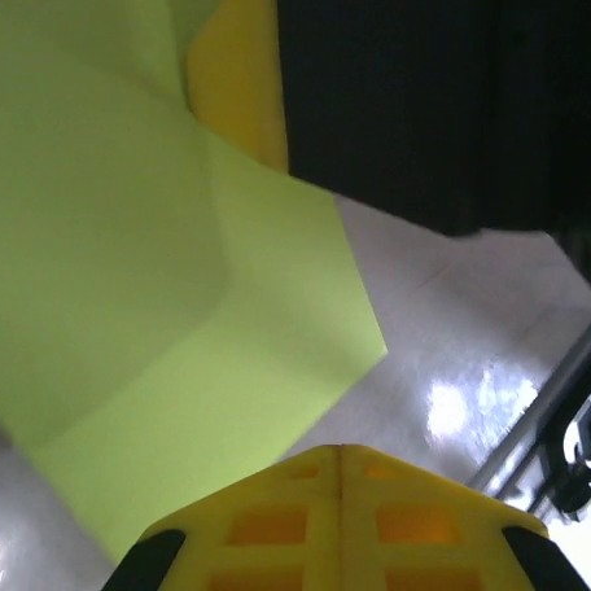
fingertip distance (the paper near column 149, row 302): 6 cm
